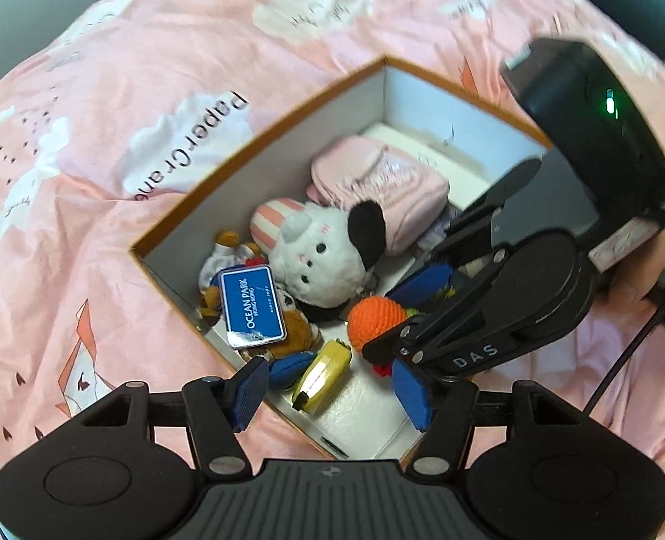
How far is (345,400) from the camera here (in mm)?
234

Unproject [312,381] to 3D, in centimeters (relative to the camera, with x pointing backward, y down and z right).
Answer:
(-21.1, 7.0, -1.3)

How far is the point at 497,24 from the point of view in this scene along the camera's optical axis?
0.378 m

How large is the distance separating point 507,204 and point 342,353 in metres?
0.135

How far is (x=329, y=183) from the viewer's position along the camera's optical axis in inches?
10.94

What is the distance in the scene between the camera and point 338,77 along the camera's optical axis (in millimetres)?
345

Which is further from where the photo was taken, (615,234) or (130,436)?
(615,234)

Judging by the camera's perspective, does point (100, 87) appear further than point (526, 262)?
Yes

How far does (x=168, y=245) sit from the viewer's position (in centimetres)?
22.0

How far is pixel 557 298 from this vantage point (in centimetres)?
10.0

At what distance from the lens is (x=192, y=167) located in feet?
1.074

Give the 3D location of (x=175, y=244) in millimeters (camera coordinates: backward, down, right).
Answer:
(-225, -18, -109)

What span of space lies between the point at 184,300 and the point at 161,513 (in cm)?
22.6

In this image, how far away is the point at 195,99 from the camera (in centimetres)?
31.4

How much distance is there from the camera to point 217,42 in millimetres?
326

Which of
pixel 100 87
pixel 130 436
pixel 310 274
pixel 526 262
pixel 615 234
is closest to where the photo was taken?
pixel 130 436

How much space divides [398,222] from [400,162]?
0.062 metres

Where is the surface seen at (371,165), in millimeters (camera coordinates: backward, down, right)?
(-278, -86, 32)

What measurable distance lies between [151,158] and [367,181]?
223mm

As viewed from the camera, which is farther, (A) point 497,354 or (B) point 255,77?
(B) point 255,77

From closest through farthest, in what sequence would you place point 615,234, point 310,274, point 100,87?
point 615,234 < point 310,274 < point 100,87

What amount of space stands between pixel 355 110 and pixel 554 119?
26.1 centimetres

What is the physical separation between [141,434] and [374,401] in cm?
19.3
